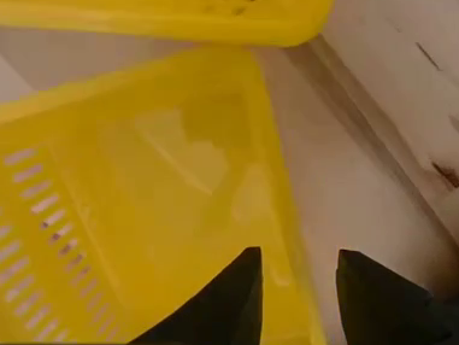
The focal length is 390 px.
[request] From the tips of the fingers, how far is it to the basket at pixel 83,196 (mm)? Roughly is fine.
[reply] About 102 millimetres
